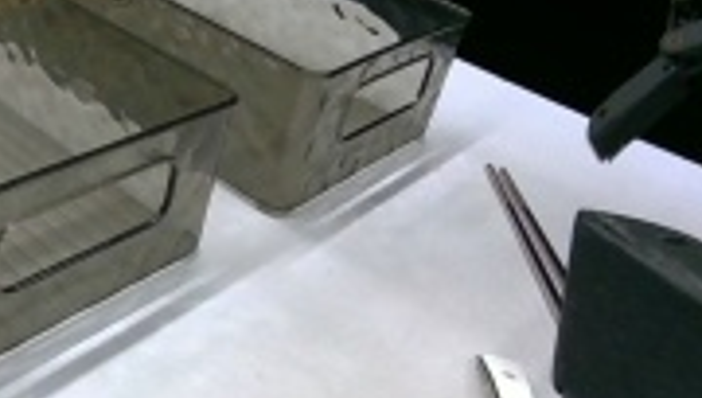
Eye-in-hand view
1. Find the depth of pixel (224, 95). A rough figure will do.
about 33 centimeters
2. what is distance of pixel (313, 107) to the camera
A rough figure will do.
about 38 centimeters
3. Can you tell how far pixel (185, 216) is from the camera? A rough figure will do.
about 34 centimeters
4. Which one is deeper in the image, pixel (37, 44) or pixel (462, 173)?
pixel (462, 173)
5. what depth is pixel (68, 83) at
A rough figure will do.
about 38 centimeters
